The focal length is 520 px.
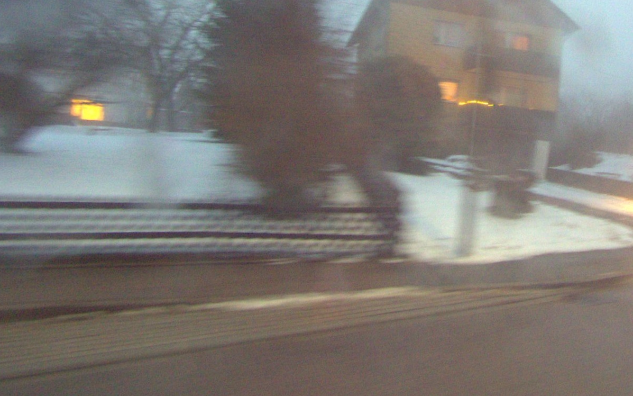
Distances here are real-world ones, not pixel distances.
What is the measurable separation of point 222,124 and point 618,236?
7.37m

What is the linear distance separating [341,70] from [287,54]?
92 cm

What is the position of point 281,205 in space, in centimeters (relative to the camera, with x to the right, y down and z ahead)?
(-44, 9, 705)

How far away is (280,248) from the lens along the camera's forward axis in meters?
7.20

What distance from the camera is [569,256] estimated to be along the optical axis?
7619mm

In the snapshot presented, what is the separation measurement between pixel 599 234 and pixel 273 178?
6082mm

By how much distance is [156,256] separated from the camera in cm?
685

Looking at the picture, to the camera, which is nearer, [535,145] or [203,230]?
[203,230]

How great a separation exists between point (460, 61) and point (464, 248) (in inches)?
798

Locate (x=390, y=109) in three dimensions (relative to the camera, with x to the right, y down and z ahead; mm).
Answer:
(1951, -2258, 13643)

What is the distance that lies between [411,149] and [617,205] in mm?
6011

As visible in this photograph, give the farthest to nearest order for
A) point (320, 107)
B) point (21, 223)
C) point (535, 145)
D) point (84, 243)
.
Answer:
1. point (535, 145)
2. point (320, 107)
3. point (21, 223)
4. point (84, 243)

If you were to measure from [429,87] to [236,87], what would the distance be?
764cm

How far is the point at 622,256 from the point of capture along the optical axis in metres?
7.66

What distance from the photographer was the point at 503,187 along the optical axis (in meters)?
9.90

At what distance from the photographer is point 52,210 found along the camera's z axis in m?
6.60

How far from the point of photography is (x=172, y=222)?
688 centimetres

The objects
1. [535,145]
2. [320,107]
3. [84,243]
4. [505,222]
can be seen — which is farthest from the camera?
[535,145]

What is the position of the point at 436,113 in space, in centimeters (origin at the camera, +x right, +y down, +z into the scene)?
(332, -226, 1412)

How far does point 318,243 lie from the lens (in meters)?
7.22

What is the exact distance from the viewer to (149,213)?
682 centimetres

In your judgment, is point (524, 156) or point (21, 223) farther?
point (524, 156)

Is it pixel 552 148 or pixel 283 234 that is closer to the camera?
pixel 283 234
